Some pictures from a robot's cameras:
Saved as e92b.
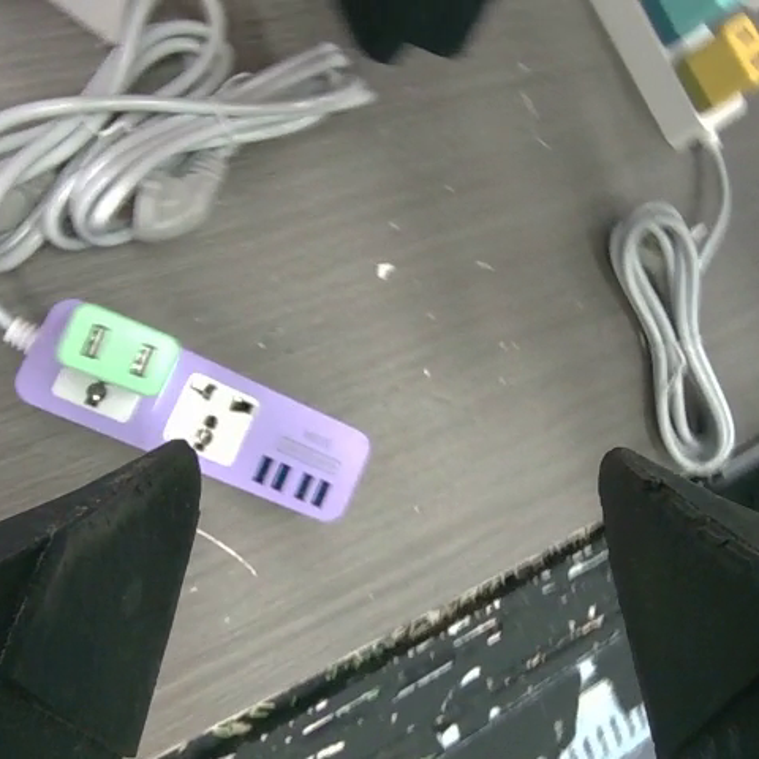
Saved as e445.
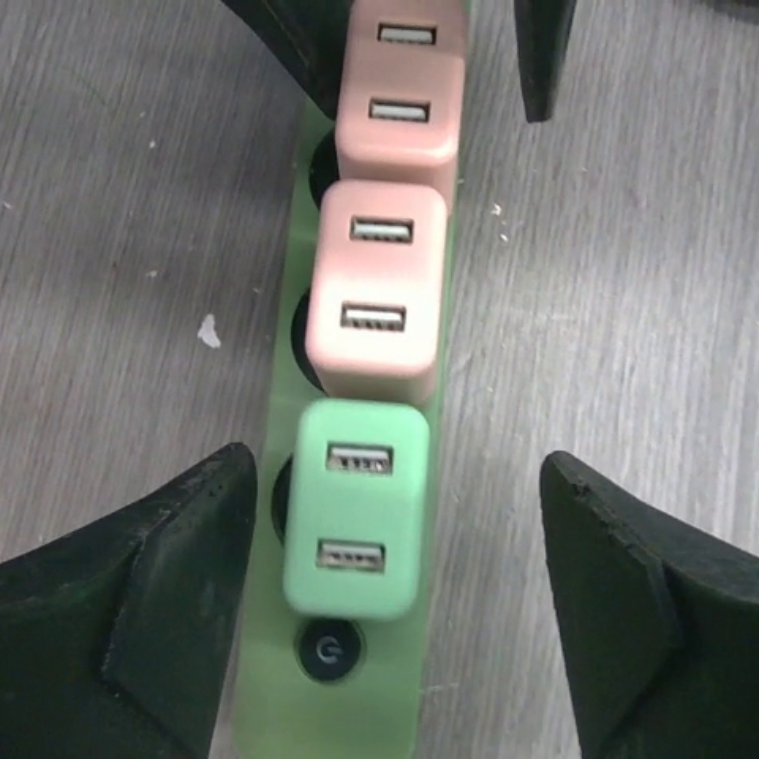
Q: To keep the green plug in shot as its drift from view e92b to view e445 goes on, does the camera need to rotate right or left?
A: right
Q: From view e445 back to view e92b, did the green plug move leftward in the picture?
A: yes
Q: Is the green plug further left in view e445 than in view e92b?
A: no
